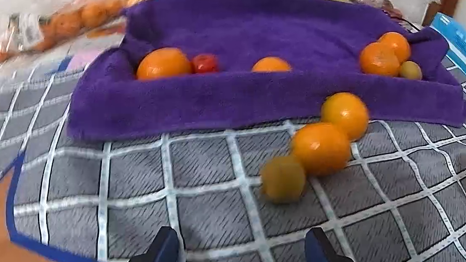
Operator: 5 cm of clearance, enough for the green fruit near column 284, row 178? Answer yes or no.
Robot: yes
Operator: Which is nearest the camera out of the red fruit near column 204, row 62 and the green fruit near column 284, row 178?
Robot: It's the green fruit.
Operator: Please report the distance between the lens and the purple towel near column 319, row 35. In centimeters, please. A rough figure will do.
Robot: Roughly 27 cm from the viewpoint.
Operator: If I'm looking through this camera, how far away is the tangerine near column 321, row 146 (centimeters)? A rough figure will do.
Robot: I'd say 14 cm.
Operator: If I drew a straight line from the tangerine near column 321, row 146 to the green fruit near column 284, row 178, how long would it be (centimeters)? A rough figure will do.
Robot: Just about 3 cm.
